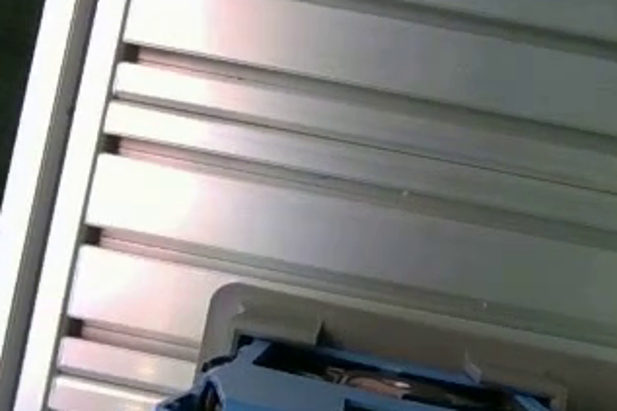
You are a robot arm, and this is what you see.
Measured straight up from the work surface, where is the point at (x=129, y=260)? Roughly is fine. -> It's 0 in up.
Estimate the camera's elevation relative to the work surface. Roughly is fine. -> It's 13 in up.
